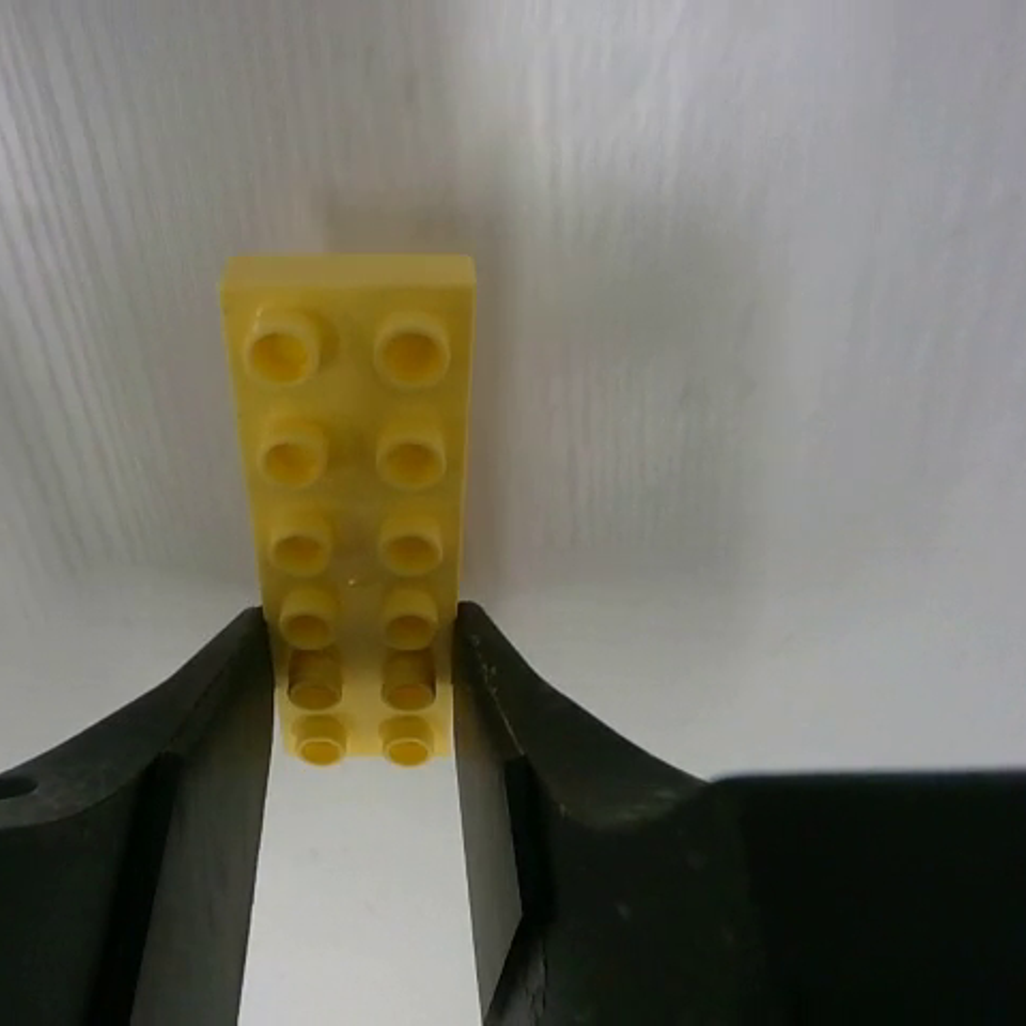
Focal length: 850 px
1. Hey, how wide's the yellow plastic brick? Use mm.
29 millimeters
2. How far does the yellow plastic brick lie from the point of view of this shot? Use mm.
103 millimeters
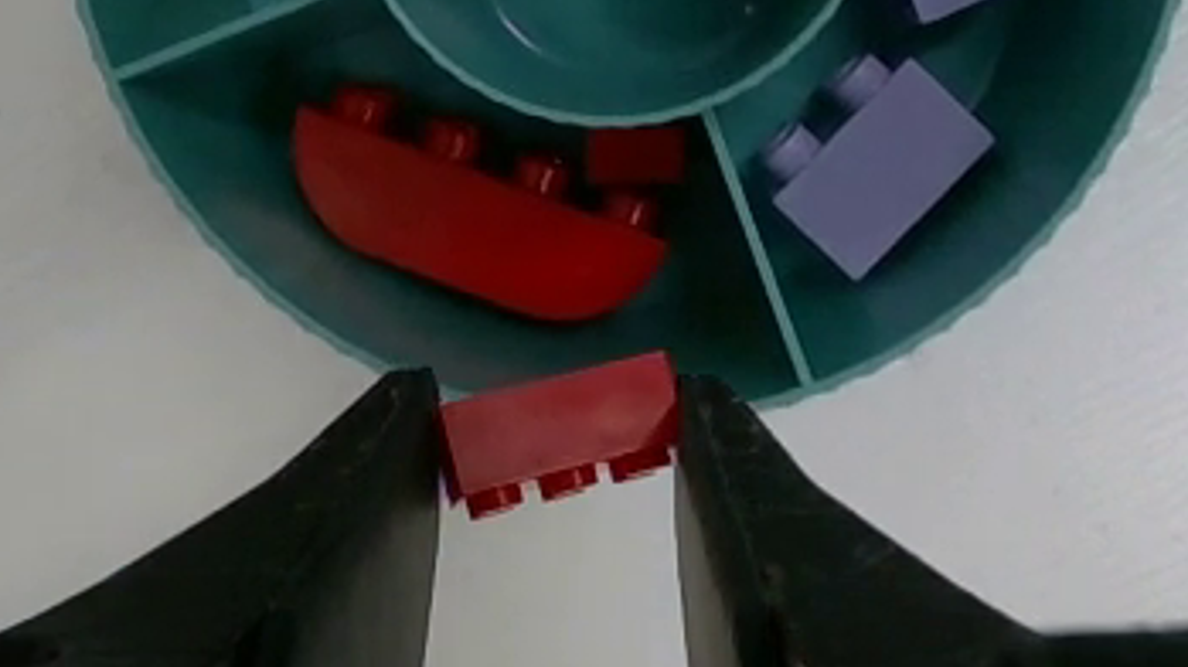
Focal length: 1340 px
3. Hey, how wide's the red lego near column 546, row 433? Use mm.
12 millimeters
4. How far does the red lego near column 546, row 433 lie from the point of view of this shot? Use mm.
134 millimeters
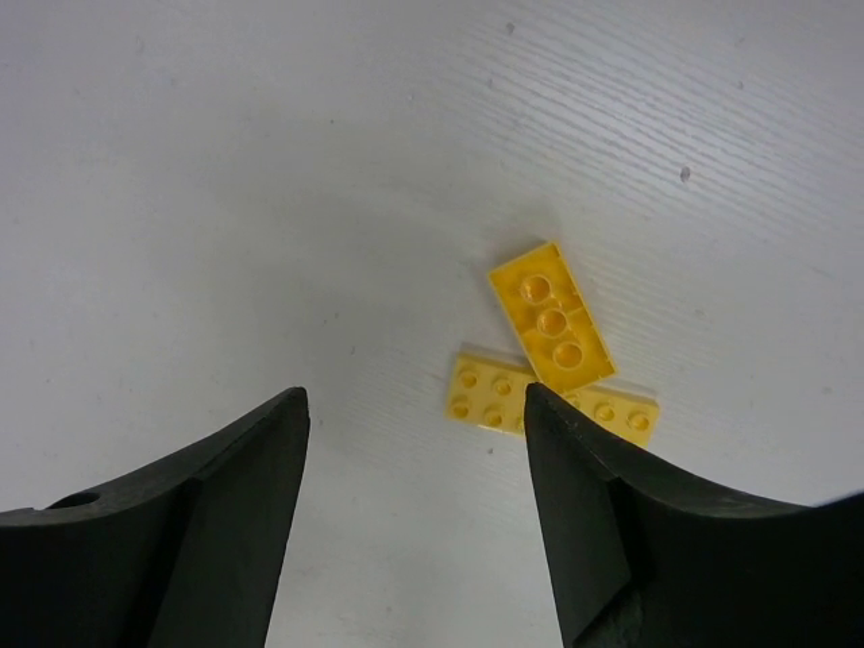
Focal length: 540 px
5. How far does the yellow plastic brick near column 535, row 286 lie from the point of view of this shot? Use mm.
221 millimeters
